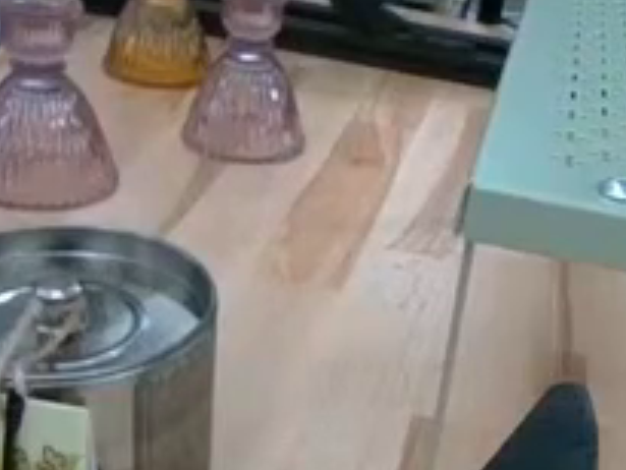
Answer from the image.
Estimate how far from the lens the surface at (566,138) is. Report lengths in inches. 8.5 in
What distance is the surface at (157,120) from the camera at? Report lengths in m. 0.612 m
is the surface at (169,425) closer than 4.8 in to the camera no
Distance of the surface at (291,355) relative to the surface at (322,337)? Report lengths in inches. 0.7 in
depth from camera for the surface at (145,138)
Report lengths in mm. 588 mm
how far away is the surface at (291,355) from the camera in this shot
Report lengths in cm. 40.5 cm
